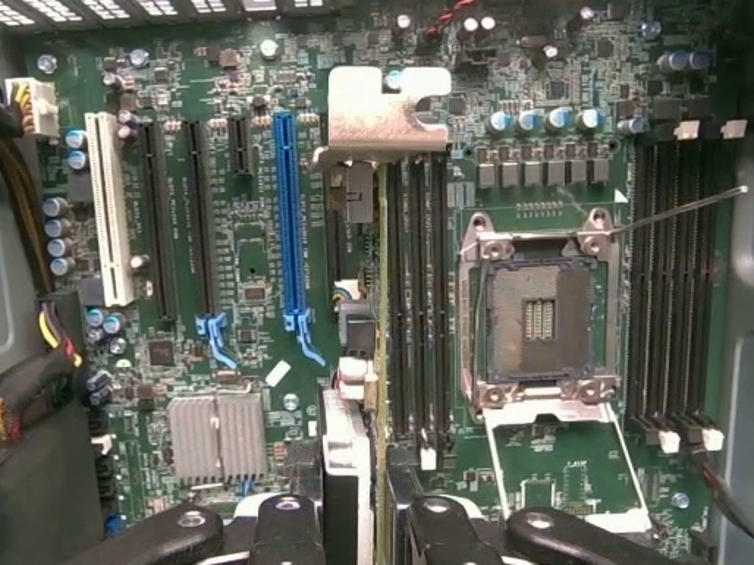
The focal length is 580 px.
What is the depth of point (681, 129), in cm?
24.5
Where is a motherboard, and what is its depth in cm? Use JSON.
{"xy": [461, 288], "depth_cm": 27.3}
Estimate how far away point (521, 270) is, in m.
0.27
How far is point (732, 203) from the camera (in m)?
0.27
